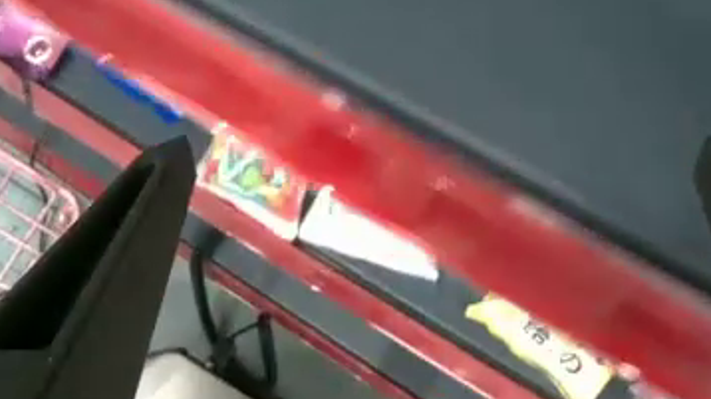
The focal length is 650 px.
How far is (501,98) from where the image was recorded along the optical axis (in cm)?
20.6

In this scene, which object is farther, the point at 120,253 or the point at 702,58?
the point at 702,58

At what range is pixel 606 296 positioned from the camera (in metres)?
0.19

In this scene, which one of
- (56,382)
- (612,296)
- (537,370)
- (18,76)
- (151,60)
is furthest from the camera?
(18,76)

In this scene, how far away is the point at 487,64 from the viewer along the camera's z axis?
211 mm

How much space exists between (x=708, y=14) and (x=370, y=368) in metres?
0.84

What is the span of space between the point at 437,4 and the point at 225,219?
495 mm

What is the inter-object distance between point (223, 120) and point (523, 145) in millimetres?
109

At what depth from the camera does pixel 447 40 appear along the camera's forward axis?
0.22 m

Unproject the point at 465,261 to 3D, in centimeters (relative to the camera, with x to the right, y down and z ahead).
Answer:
(3.6, 2.0, 21.0)

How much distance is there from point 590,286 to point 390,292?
429 millimetres

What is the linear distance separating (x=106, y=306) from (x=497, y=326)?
1.712 feet

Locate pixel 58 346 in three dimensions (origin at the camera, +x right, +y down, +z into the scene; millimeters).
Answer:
(-36, 18, 83)

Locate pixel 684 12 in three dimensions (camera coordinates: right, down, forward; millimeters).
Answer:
(112, -63, 213)

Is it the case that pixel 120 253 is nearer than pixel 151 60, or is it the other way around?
pixel 120 253

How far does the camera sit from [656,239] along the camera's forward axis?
0.18 m

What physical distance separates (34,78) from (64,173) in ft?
1.38

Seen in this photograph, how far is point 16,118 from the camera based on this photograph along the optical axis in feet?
3.79

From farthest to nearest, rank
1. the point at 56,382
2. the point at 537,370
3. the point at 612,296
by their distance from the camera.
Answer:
the point at 537,370, the point at 612,296, the point at 56,382

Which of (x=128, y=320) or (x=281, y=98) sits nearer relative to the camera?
(x=128, y=320)

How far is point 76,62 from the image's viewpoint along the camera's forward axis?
72.9 cm

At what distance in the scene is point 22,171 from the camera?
119.8cm

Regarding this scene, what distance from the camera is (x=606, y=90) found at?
0.20 metres
